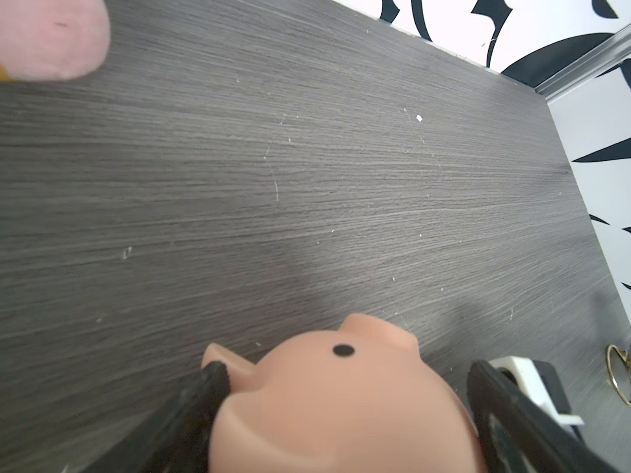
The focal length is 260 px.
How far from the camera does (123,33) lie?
16.0cm

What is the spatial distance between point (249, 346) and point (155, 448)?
8.1 centimetres

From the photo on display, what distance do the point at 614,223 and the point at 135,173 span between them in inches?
28.35

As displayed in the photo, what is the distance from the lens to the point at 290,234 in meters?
0.174

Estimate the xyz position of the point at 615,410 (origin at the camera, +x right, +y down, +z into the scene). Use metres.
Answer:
(0.382, 0.209, 0.303)

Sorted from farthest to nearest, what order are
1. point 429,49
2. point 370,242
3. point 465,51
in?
point 465,51
point 429,49
point 370,242

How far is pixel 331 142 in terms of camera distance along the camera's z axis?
0.684ft

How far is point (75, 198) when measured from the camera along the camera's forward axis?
0.436 ft

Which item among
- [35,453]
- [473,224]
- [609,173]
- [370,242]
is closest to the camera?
[35,453]

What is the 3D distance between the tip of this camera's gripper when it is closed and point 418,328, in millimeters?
125

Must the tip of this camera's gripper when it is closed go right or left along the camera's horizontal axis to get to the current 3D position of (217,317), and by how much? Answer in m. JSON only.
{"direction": "left", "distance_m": 0.061}

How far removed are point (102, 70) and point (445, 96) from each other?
0.324m

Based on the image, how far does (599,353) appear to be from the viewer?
1.052 ft

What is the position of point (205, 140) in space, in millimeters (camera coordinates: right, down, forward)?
(-65, -54, 165)

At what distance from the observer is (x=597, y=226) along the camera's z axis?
18.10 inches

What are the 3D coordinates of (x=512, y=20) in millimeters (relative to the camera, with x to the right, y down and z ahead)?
(284, -292, 342)

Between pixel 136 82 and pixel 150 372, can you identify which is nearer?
pixel 150 372

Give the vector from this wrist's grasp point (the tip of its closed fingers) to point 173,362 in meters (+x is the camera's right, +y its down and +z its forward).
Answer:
(-0.076, 0.007, 0.037)

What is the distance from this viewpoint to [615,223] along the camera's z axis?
0.439 m

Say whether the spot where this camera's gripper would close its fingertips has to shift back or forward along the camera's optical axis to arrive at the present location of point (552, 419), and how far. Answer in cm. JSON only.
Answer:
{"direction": "back", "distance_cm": 3.4}

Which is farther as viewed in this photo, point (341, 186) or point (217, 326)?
point (341, 186)

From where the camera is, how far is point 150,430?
0.071m

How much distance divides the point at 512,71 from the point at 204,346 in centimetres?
60.5

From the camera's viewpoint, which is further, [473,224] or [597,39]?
[597,39]

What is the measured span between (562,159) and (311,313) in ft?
1.890

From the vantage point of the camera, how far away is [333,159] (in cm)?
20.4

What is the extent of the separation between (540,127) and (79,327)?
2.093 ft
